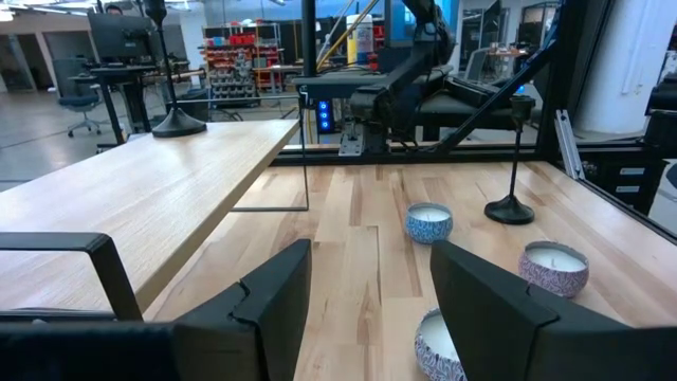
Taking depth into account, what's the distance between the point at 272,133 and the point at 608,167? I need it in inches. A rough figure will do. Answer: 32 in.
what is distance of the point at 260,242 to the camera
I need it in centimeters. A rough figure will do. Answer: 51 cm.
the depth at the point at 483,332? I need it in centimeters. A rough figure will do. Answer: 7 cm.
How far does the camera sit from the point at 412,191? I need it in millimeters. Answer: 674 mm.
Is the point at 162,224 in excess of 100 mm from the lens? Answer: Yes.
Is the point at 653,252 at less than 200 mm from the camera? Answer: No.
